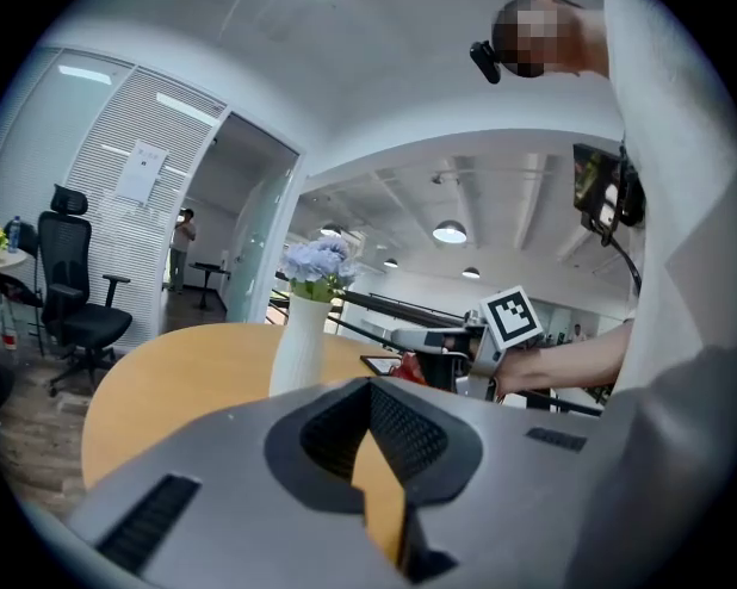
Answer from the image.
The vase — depth? If it isn't there, say "null".
=> 0.9 feet
